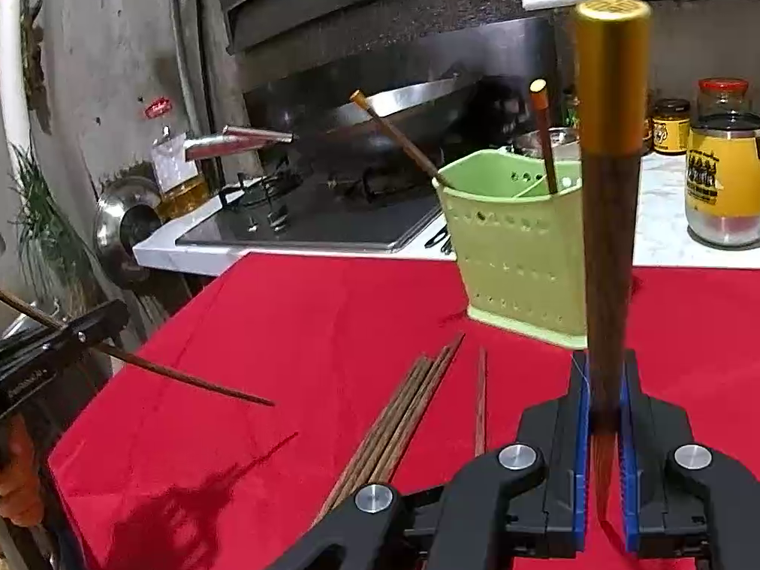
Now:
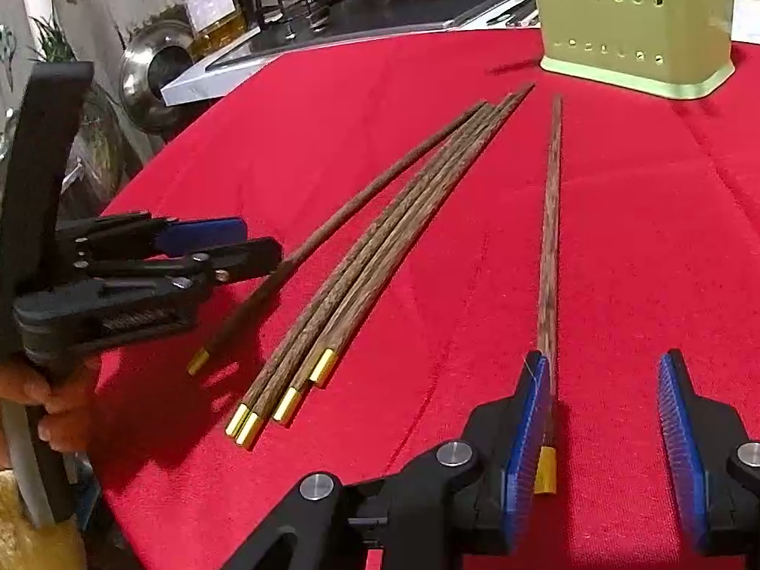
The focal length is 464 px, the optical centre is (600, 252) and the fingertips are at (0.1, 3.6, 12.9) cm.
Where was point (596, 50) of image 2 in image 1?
[510, 306]
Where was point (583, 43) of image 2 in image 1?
[498, 299]
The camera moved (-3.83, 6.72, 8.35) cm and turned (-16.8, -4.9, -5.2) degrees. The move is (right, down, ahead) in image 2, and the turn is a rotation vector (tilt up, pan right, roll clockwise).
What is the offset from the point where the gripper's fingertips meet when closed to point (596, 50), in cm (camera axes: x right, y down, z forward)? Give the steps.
Same point in image 1: (510, 306)
Lens distortion: too large to triangulate
Estimated depth ≈ 30.2 cm
Right of the camera ≈ -0.3 cm
Down from the camera ≈ -14.0 cm
From the fingertips = (right, down, depth) - fingertips = (-0.3, -14.0, 30.2) - (0.1, 3.6, 12.9) = (-0.4, -17.6, 17.3) cm
Between the fingers? no
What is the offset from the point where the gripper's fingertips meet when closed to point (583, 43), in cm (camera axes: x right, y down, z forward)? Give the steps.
Same point in image 1: (498, 299)
Lens distortion: too large to triangulate
Estimated depth ≈ 30.5 cm
Right of the camera ≈ -1.3 cm
Down from the camera ≈ -14.8 cm
From the fingertips = (right, down, depth) - fingertips = (-1.3, -14.8, 30.5) - (0.1, 3.6, 12.9) = (-1.4, -18.4, 17.6) cm
Between the fingers? no
